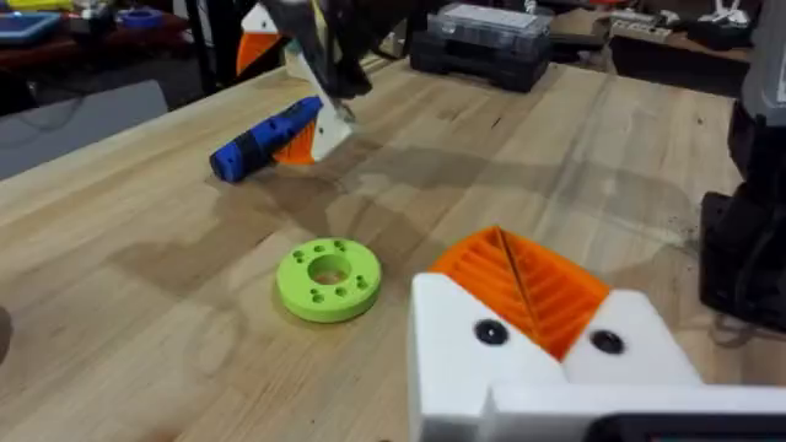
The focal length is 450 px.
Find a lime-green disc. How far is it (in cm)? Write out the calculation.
Pixel: (328, 276)
Opposite edges: (278, 280), (380, 280)
Size in pixels = 380 − 278 = 102 px
Real size ≈ 8.5 cm
Depth = focal length × real size ÷ size in pixels = 450 × 8.5 ÷ 102 = 37.5 cm
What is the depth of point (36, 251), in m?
0.419
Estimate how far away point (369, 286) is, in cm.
37.1
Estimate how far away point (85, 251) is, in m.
0.422
